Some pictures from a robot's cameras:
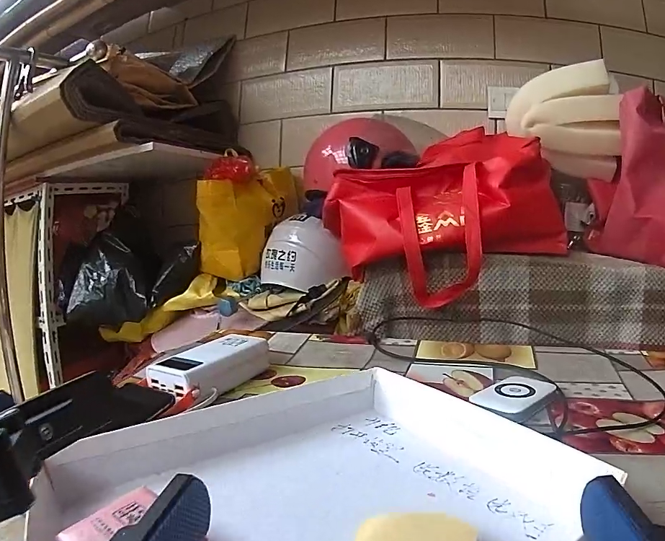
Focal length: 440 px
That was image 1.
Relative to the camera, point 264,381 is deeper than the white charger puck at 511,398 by 0.124 m.
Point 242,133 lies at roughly 1.184 m from the camera.
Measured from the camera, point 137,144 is 0.767 m away.
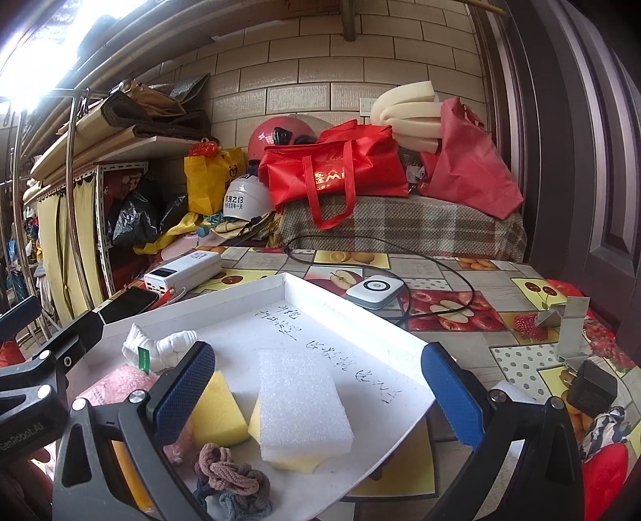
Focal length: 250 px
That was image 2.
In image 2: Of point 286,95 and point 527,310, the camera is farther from point 286,95.
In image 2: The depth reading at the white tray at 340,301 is 0.265 m.
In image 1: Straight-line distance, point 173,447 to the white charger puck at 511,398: 0.298 m.
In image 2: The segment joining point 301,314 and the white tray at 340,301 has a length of 0.067 m.
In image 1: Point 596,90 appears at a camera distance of 0.640 m.
